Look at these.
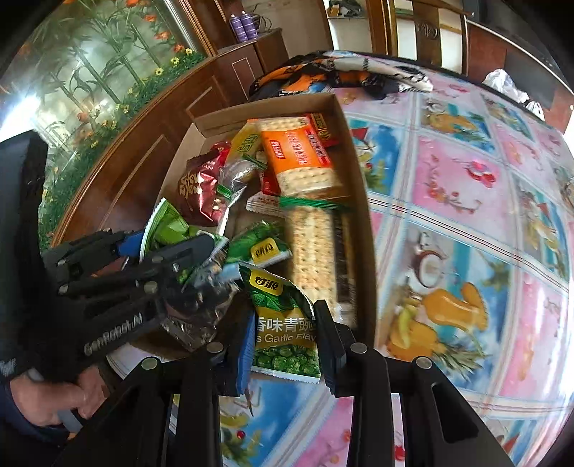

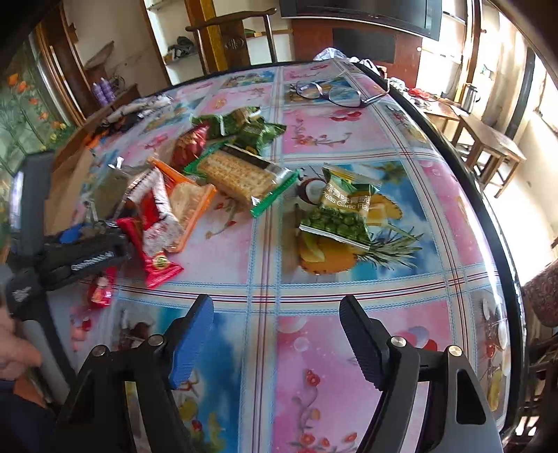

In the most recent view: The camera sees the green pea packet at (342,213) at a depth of 14 centimetres.
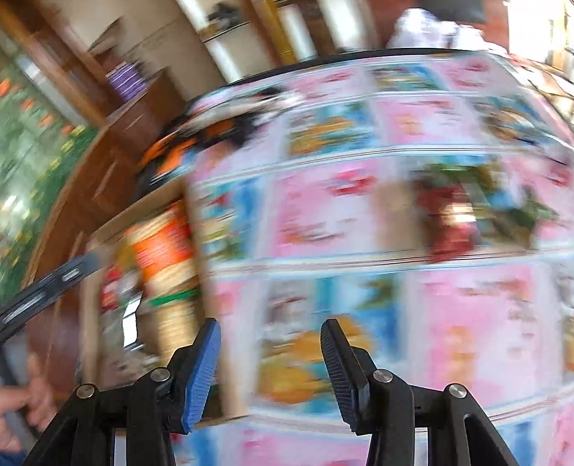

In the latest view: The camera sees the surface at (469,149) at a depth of 26 centimetres.
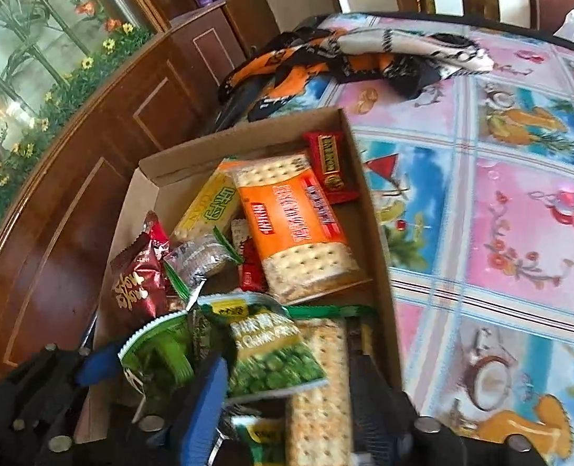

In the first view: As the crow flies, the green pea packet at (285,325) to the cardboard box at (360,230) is 10 centimetres.
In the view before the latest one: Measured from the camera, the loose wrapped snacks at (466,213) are 20 centimetres away.
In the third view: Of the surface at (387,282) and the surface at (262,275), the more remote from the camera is the surface at (262,275).
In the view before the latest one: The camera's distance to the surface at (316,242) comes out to 26 centimetres.
